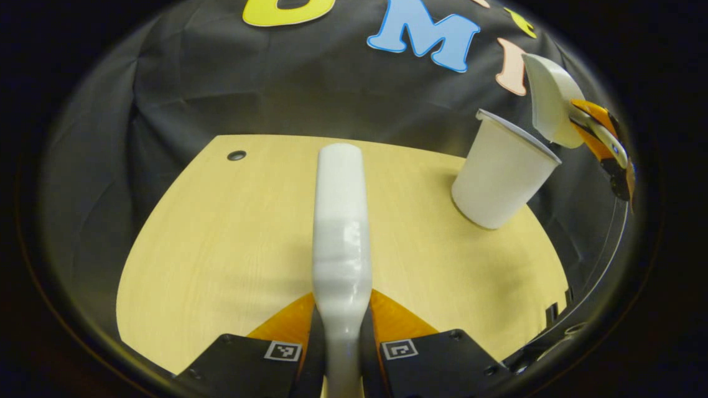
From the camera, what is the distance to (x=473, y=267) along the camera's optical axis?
33.5 centimetres

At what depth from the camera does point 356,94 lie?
537 mm

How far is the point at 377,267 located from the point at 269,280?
0.175 meters

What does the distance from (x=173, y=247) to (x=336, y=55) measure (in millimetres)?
669

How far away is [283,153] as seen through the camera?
20.68 inches

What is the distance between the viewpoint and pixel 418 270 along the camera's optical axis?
318mm

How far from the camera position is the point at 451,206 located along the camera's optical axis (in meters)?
0.477

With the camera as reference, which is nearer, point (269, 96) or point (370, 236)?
point (370, 236)

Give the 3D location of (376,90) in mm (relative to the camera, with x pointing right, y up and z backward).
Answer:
(75, 381, -531)

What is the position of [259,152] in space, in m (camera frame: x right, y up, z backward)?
(-0.272, 0.157, -0.519)

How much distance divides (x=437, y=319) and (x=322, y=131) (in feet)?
2.145

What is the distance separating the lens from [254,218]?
341mm

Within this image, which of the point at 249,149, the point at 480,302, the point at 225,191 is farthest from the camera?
the point at 249,149

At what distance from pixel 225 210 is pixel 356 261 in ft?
1.138

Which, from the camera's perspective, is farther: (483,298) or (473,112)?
(473,112)

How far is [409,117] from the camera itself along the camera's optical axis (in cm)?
60.9

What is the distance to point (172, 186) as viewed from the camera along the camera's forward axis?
1.171ft

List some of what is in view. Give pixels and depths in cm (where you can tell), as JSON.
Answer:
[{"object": "broom", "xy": [341, 234], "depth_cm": 11.8}, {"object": "dustpan", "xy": [547, 101]}, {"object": "bare wooden desktop", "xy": [221, 246], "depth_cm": 28.1}, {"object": "white garbage bin", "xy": [501, 172], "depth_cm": 34.0}]
